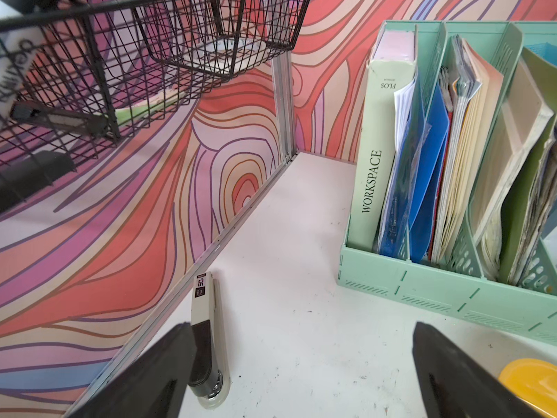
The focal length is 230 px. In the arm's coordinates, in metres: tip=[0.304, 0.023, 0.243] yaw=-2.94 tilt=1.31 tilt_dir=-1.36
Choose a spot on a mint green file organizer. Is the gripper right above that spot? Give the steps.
Mint green file organizer: pixel (535, 311)
Where the gripper would land: below the image
Offset right in the image ≈ 0.263 m
Offset up in the image ≈ 0.085 m
Image right, in the arm's axes = (cos(yaw), sin(yaw)) = (cos(-2.94), sin(-2.94)) = (-0.980, -0.200)
Image up, in the arm's axes = (-sin(yaw), cos(yaw)) = (0.200, -0.980)
Move = offset right × image right + offset up × image up = 0.263 × (-0.980, -0.200) + 0.085 × (0.200, -0.980) = (-0.241, -0.136) m
New position = tip + move = (0.304, 0.023) + (-0.241, -0.136) = (0.063, -0.113) m
Distance to move = √((-0.241)² + (-0.136)²) = 0.277 m
Lined up (within 0.02 m)? 0.277 ≥ 0.02, so no
